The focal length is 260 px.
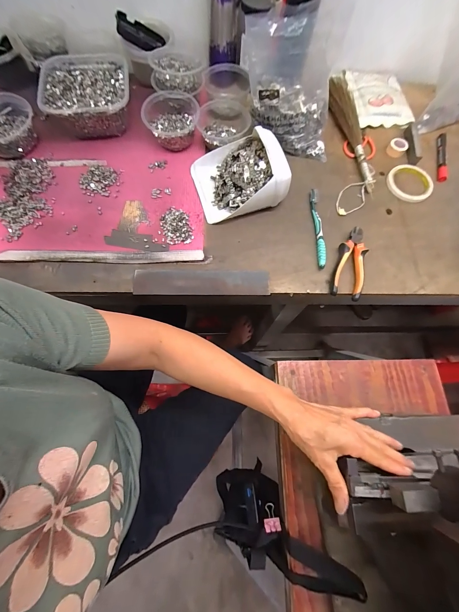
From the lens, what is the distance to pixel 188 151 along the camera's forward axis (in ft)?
1.840

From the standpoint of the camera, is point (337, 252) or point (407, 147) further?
point (407, 147)

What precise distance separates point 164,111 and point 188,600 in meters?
1.421

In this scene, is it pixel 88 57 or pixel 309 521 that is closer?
pixel 309 521

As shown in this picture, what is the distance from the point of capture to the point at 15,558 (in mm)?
189

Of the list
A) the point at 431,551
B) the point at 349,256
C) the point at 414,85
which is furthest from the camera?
the point at 414,85

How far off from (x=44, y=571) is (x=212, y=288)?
379mm

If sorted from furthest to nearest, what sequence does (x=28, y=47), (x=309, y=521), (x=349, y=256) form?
(x=28, y=47) → (x=349, y=256) → (x=309, y=521)

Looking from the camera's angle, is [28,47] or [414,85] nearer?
[28,47]

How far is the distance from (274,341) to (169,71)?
85.5 cm

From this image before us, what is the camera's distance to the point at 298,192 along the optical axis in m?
0.539

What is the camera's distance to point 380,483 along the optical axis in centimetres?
30.3

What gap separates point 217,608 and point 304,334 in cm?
95.7

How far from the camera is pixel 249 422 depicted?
3.326 ft

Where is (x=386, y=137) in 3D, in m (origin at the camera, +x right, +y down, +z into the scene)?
(0.376, -0.402, 0.617)

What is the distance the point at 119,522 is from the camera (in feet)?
0.921

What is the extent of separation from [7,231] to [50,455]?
0.452 meters

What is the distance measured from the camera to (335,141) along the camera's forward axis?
603mm

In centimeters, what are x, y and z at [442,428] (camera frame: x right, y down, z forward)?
(30.4, 17.5, 36.9)

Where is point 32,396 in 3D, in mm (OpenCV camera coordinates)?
(-172, 79, 224)

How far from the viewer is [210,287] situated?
470mm

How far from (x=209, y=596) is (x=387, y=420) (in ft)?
3.177

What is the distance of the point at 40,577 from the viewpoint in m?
0.203
